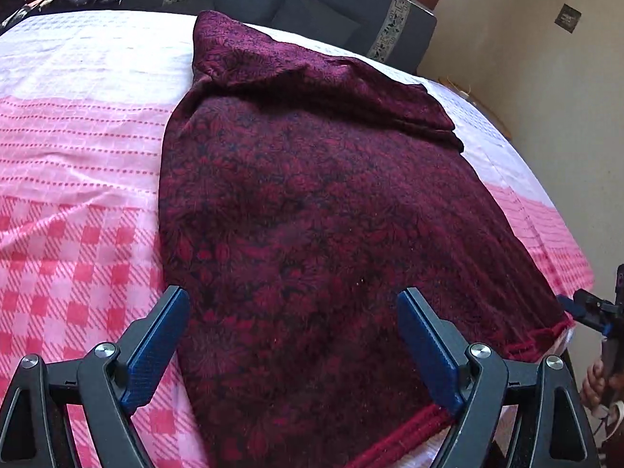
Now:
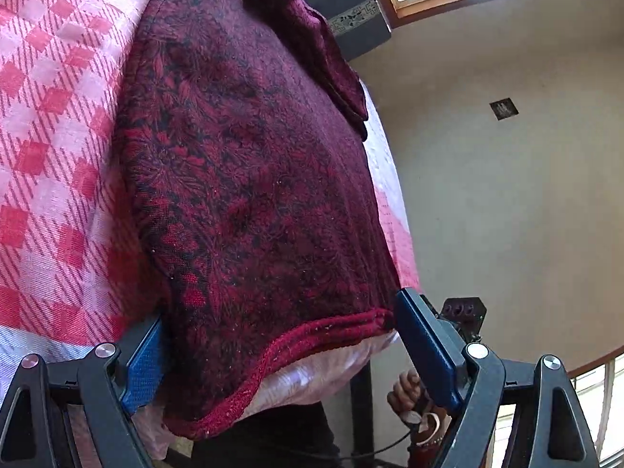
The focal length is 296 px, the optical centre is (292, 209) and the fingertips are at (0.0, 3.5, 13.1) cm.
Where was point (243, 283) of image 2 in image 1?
[323, 410]
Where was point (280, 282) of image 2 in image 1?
[386, 381]
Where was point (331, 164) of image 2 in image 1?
[421, 219]
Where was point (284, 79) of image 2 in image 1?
[333, 161]
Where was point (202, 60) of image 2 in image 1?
[230, 209]
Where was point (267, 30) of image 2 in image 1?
[296, 118]
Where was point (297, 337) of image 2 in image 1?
[415, 426]
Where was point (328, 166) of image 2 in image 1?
[418, 225]
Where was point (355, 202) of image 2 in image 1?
[471, 235]
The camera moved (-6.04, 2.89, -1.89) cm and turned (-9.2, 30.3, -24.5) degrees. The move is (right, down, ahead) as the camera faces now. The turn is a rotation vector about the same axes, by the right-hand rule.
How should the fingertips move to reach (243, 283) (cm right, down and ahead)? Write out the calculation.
Match in image 1: (323, 410)
Lens distortion: noticeable, but triangulation still works here
With the camera's turn undone = (323, 410) rotated by (9.2, -30.3, 24.5) degrees = (81, 333)
Shift in x = 81 − 243 = -162 px
Pixels from centre = 81 − 292 = -211 px
Depth = (focal length × move right − pixels from centre × move ahead) / shift = (296 × (-6.04) − (-211) × (-1.89)) / (-162) = (-1787.84 − 398.79) / (-162) = -2186.63 / (-162) = 13.5 cm
Right of the camera = (x − centre x) × depth / focal length = (243 − 292) × 13.5 / 296 = -2.2 cm
Down from the camera = (y − centre y) × depth / focal length = (283 − 209) × 13.5 / 296 = 3.4 cm
From the fingertips = (right, down, depth) − fingertips = (-2.2, 3.4, 13.5) − (0.0, 3.5, 13.1) = (-2.2, -0.1, 0.4) cm
If I closed now, would that point be between the fingertips? maybe
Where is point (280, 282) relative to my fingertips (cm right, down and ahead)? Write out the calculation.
Match in image 1: (386, 381)
Lens distortion: noticeable, but triangulation still works here
With the camera's turn undone = (386, 381) rotated by (9.2, -30.3, 24.5) degrees = (161, 317)
Shift in x = 161 − 280 = -119 px
Pixels from centre = 161 − 292 = -131 px
Depth = (focal length × move right − pixels from centre × move ahead) / shift = (296 × (-6.04) − (-131) × (-1.89)) / (-119) = (-1787.84 − 247.59) / (-119) = -2035.43 / (-119) = 17.1 cm
Right of the camera = (x − centre x) × depth / focal length = (280 − 292) × 17.1 / 296 = -0.7 cm
Down from the camera = (y − centre y) × depth / focal length = (282 − 209) × 17.1 / 296 = 4.2 cm
From the fingertips = (right, down, depth) − fingertips = (-0.7, 4.2, 17.1) − (0.0, 3.5, 13.1) = (-0.7, 0.7, 4.0) cm
If I closed now, would that point be between the fingertips? no
